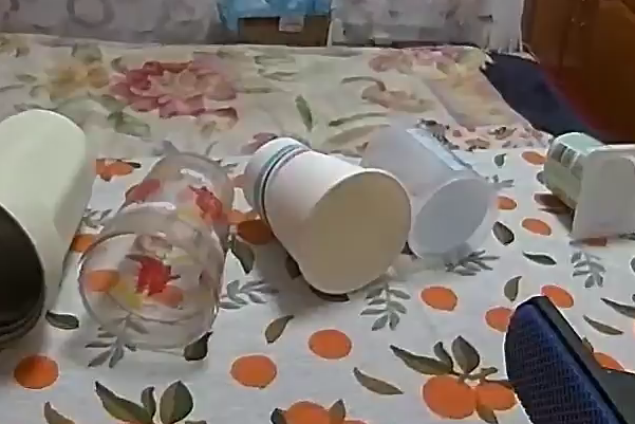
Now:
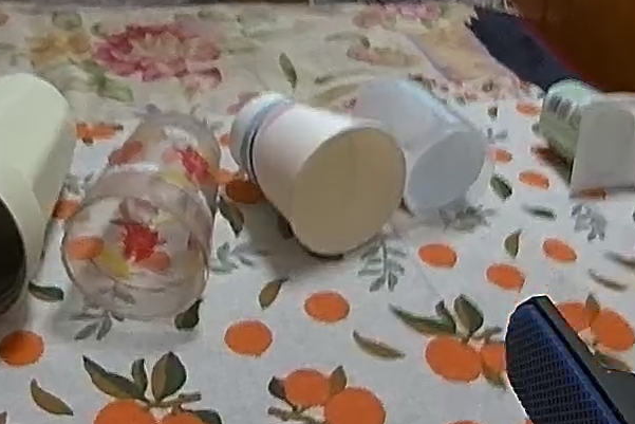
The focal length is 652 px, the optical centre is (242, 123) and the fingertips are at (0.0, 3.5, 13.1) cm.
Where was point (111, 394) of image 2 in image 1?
[121, 419]
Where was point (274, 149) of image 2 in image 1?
[285, 191]
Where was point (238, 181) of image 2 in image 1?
[249, 221]
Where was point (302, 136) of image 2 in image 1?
[313, 180]
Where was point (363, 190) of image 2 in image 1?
[370, 234]
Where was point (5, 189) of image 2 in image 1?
[27, 221]
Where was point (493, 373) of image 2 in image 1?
[486, 410]
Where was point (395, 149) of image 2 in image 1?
[402, 195]
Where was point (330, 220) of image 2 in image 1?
[336, 261]
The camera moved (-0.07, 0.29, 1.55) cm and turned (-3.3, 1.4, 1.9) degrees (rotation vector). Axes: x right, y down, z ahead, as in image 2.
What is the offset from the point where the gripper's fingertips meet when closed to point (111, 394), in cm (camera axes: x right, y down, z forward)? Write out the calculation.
Same point in image 1: (121, 419)
Lens distortion: too large to triangulate
Depth by eye ≈ 24.5 cm
Right of the camera ≈ -5.3 cm
Down from the camera ≈ 11.0 cm
From the fingertips = (right, down, depth) − fingertips = (-5.3, 11.0, 24.5) − (0.0, 3.5, 13.1) = (-5.3, 7.5, 11.4) cm
Is that point where the fingertips would close? no
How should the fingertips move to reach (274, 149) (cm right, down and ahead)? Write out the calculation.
Same point in image 1: (285, 191)
Lens distortion: small
Without the rotation = (285, 191) rotated by (3.3, -1.4, -1.9) degrees = (270, 152)
Parallax in x = 270 − 274 = -4 px, too small to triangulate
Depth by eye ≈ 32.7 cm
Right of the camera = (x − centre x) × depth ÷ focal length = (274 − 242) × 32.7 ÷ 652 = 1.6 cm
Down from the camera = (y − centre y) × depth ÷ focal length = (149 − 123) × 32.7 ÷ 652 = 1.3 cm
From the fingertips = (right, down, depth) − fingertips = (1.6, 1.3, 32.7) − (0.0, 3.5, 13.1) = (1.6, -2.2, 19.6) cm
Is that point where the fingertips would close? no
